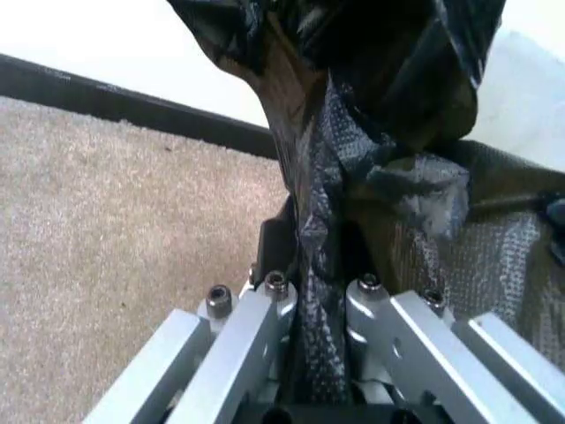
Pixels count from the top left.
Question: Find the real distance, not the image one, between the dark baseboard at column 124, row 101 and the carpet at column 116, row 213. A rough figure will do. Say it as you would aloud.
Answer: six inches

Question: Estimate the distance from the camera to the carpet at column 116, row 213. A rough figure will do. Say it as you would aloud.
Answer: sixteen inches

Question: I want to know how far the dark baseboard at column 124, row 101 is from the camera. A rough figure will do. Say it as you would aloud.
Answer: eighteen inches

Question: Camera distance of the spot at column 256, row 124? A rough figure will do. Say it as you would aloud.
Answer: twenty-one inches

